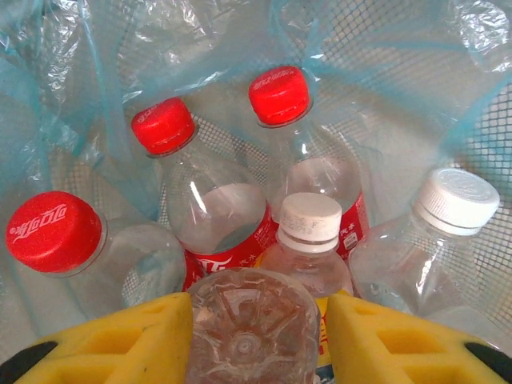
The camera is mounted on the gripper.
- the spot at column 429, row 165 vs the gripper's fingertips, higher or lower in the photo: higher
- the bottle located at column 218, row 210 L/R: left
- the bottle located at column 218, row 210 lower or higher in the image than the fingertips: higher
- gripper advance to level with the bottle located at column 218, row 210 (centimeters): 9.3
